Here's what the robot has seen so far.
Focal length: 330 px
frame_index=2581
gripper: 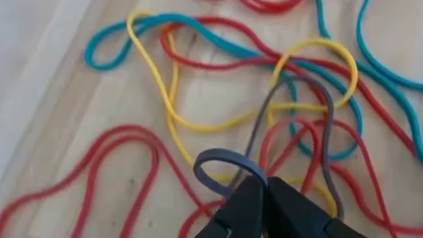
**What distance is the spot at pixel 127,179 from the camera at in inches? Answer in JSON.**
{"value_in": 5.6}

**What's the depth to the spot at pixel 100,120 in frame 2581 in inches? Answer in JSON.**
{"value_in": 6.1}

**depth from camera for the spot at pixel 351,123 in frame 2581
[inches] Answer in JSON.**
{"value_in": 5.2}

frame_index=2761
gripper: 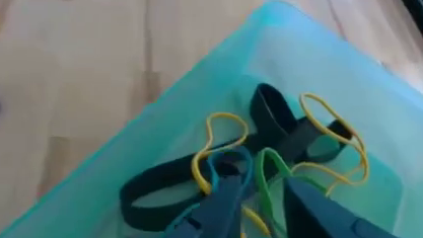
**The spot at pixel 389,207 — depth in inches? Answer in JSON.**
{"value_in": 9.6}

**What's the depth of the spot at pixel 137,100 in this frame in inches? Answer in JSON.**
{"value_in": 9.5}

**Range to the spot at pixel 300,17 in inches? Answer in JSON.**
{"value_in": 9.7}

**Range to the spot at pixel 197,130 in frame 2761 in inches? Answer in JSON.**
{"value_in": 9.4}

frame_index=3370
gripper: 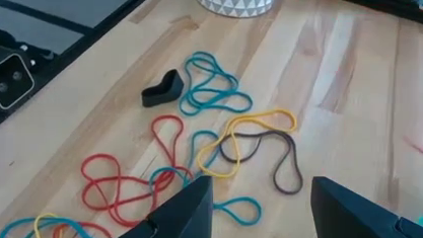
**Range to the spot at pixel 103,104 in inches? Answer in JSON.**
{"value_in": 14.2}

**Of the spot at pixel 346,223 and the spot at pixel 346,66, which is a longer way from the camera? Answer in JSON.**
{"value": "spot at pixel 346,66"}

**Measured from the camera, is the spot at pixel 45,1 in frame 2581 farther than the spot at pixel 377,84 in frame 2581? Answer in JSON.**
{"value": true}

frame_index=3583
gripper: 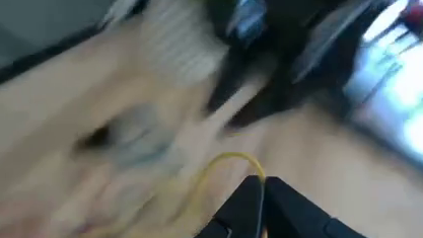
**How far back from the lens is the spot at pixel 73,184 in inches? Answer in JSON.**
{"value_in": 12.7}

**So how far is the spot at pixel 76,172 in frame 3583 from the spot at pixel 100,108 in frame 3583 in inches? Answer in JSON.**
{"value_in": 4.0}

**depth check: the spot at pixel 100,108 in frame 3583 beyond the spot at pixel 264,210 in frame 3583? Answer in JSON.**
{"value": true}

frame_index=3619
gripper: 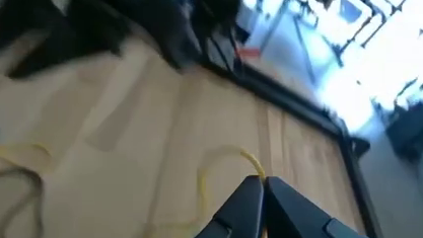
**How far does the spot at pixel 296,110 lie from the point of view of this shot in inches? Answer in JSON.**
{"value_in": 25.8}

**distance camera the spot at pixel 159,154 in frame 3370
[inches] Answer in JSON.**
{"value_in": 12.6}

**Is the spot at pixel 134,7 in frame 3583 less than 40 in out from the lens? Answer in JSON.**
{"value": true}

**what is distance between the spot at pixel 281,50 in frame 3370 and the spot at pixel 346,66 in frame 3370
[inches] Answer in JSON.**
{"value_in": 3.5}

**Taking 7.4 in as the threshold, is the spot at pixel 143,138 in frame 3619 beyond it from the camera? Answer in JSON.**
{"value": true}

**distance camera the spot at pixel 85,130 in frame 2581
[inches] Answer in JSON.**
{"value_in": 6.1}

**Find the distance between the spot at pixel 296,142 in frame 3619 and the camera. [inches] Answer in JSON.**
{"value_in": 23.4}

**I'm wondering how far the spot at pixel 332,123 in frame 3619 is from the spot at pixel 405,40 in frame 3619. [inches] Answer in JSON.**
{"value_in": 159.7}

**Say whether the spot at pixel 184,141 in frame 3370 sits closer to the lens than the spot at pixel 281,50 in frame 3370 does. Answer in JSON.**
{"value": true}

